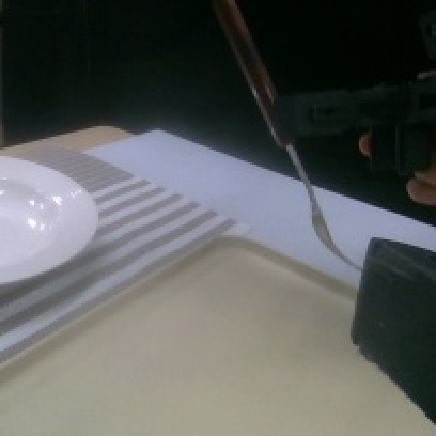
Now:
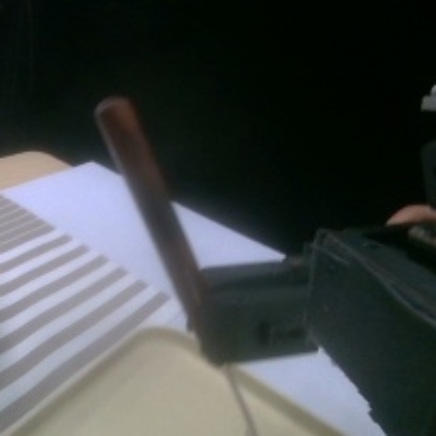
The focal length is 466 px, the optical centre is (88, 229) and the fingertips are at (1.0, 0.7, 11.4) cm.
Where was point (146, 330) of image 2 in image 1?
[221, 238]
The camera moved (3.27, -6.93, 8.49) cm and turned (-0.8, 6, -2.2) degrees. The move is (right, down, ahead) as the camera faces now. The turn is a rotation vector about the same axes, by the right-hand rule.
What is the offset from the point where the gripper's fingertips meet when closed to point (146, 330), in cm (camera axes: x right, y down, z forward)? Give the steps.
Same point in image 1: (221, 238)
Lens distortion: small
Corrected for the turn = (221, 238) rotated by (0.8, -6, 2.2) degrees = (169, 235)
Shift in y = 235 - 330 = -95 px
Pixels from centre = 235 - 229 = 6 px
Depth = (focal length · move down - pixels from centre · move ahead) / shift = (466 · (-6.93) - 6 · 8.49) / (-95) = (-3229.38 - 50.94) / (-95) = -3280.32 / (-95) = 34.5 cm
Right of the camera = (x - centre x) · depth / focal length = (146 - 88) · 34.5 / 466 = 4.3 cm
Down from the camera = (y - centre y) · depth / focal length = (330 - 229) · 34.5 / 466 = 7.5 cm
From the fingertips = (right, down, depth) - fingertips = (4.3, 7.5, 34.5) - (1.0, 0.7, 11.4) = (3.3, 6.8, 23.1) cm
If I closed now, would that point be between the fingertips? no
